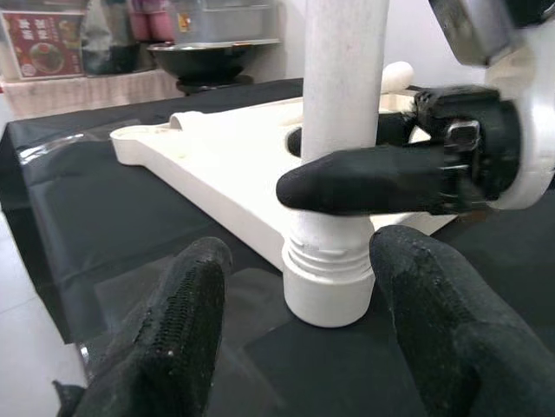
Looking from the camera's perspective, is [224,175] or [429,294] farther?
[224,175]

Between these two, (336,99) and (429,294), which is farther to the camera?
(336,99)

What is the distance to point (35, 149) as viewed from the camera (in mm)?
446

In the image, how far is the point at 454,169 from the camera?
0.139 meters

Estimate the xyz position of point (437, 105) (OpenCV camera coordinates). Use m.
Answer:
(0.068, -0.046, 0.153)

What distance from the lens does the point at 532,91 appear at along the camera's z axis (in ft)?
0.431

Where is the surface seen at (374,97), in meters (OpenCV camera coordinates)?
(0.042, -0.051, 0.158)

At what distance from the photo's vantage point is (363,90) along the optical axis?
154 mm

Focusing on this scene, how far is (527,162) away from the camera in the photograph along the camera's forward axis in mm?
134

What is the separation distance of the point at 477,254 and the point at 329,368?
5.95 inches

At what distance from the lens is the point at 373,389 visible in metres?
0.166

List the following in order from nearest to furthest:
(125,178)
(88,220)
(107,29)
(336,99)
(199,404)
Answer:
(199,404), (336,99), (88,220), (125,178), (107,29)

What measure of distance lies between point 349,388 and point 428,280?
0.117 metres

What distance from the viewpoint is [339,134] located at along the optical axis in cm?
16.1

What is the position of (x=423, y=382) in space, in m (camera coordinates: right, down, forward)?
(0.029, 0.035, 0.073)

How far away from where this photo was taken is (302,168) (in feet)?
0.519

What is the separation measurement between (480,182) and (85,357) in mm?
208

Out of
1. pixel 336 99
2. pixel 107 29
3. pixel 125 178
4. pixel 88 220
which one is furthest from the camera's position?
pixel 107 29

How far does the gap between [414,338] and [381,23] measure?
12.8 cm

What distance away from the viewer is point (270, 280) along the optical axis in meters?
0.235

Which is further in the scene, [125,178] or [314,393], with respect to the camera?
[125,178]

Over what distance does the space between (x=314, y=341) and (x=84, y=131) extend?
18.33 inches

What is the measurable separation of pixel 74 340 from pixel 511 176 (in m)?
0.236
